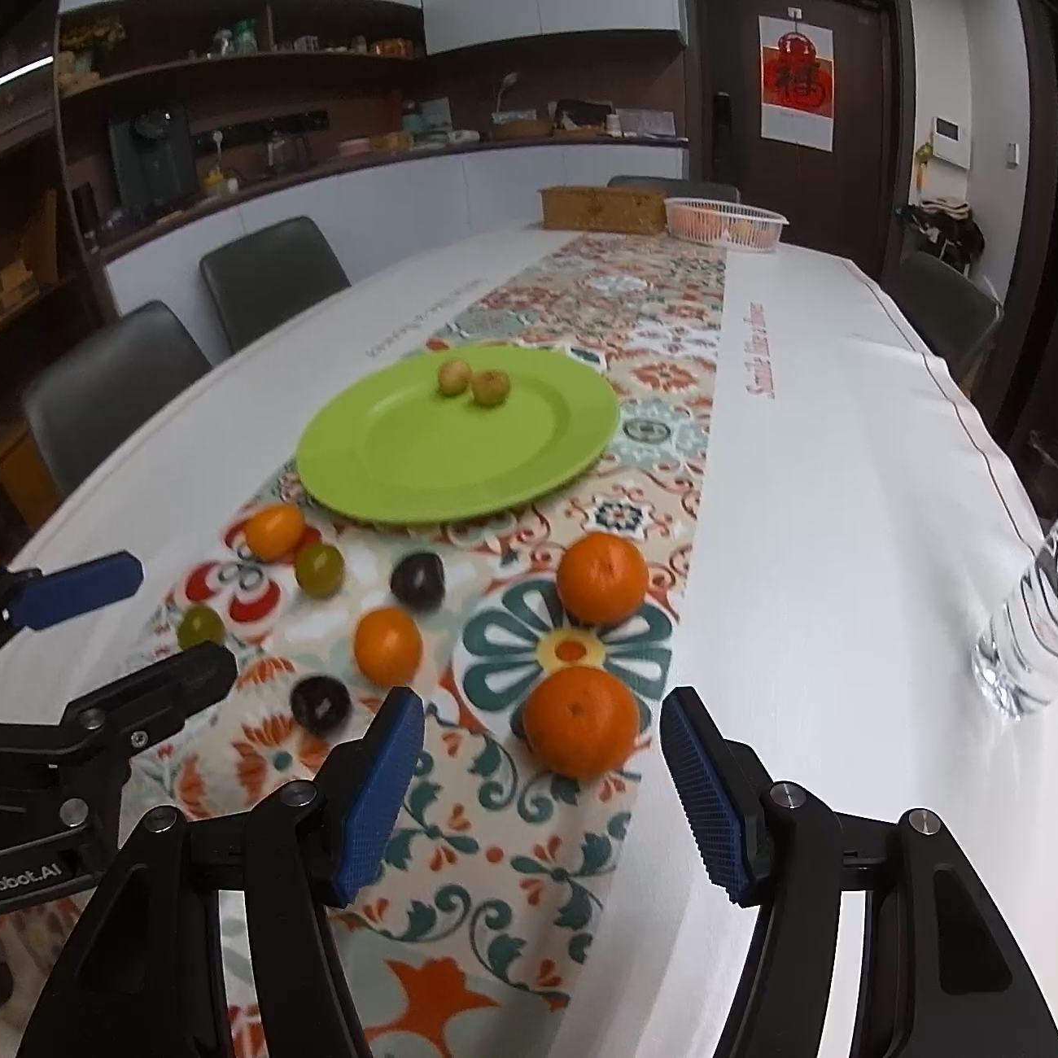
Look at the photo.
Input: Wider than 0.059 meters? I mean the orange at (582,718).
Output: no
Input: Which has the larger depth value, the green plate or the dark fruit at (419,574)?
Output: the green plate
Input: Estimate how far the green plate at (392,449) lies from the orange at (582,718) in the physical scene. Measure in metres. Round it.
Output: 0.24 meters
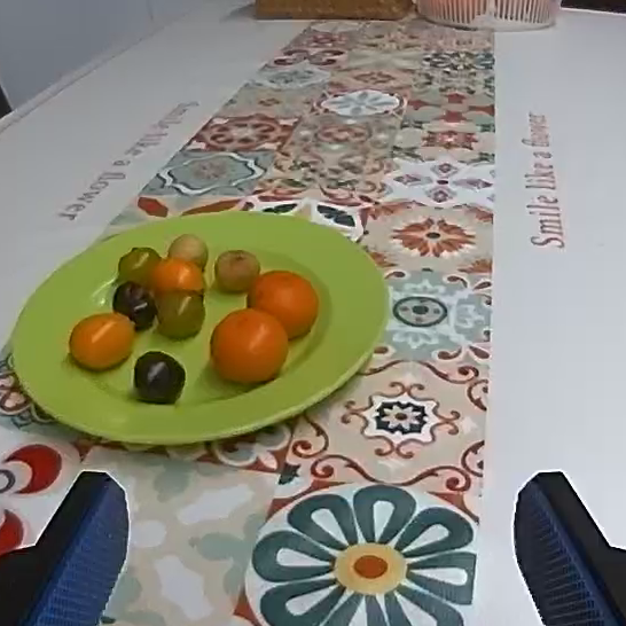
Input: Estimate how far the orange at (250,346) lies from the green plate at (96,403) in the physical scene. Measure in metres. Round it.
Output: 0.08 meters
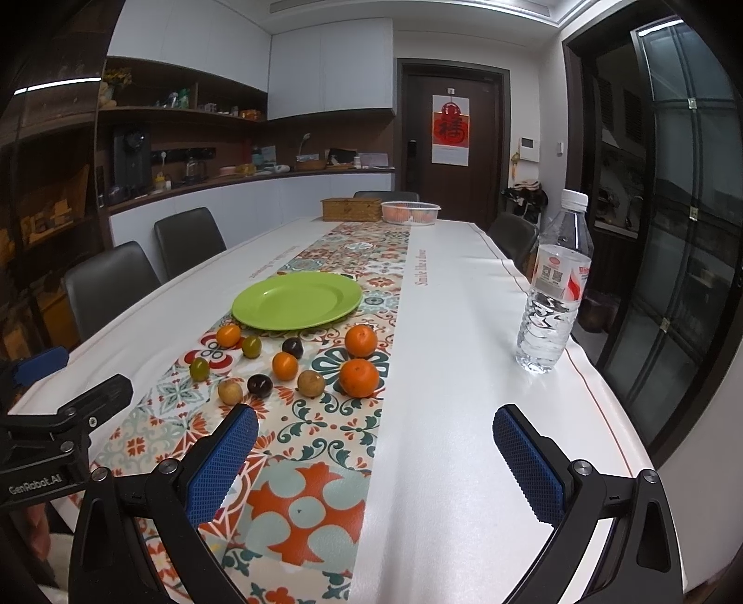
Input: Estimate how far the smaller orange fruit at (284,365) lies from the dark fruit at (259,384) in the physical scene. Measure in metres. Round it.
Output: 0.04 meters
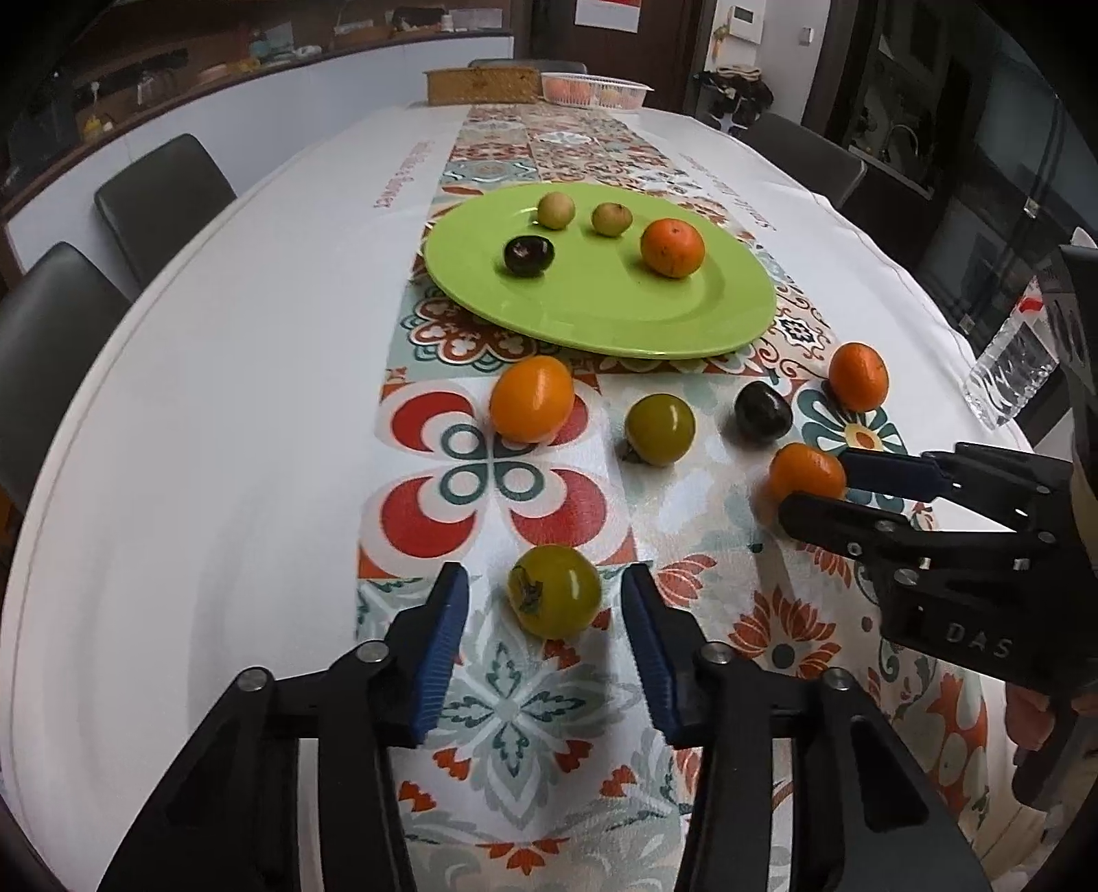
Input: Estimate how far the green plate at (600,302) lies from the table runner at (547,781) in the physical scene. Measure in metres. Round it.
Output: 0.22 meters
